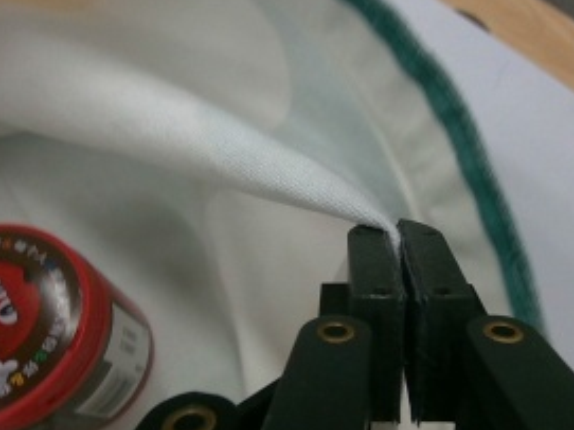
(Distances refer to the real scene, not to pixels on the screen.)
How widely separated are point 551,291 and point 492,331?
19.2 cm

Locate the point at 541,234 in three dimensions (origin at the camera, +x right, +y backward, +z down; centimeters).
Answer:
(14.2, -24.1, 1.1)

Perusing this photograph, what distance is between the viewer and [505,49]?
0.303 metres

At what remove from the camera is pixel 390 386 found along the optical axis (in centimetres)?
7.7

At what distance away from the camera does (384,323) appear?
77 millimetres

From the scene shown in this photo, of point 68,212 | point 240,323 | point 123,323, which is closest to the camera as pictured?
point 123,323

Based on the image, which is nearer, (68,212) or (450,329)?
(450,329)

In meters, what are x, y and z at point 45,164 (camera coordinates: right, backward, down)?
(-0.124, -0.258, -0.026)

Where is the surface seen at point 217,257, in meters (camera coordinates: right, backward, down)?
(-0.033, -0.234, 0.021)

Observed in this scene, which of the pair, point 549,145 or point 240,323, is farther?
point 549,145

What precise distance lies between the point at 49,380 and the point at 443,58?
28.0 centimetres

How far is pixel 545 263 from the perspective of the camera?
233 millimetres

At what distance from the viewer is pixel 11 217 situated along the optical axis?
244 mm

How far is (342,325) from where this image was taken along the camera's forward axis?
7.2 cm

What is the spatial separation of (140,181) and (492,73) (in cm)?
22.9

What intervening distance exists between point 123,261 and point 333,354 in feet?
0.619

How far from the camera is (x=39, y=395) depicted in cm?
14.1

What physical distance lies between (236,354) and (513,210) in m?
0.169

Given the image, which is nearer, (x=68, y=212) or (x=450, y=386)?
(x=450, y=386)

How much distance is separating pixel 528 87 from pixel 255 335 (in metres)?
0.235

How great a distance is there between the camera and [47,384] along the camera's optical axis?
0.141m

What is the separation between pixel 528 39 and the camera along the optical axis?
33.7 centimetres

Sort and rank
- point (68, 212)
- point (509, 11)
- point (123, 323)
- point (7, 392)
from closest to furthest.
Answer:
1. point (7, 392)
2. point (123, 323)
3. point (68, 212)
4. point (509, 11)
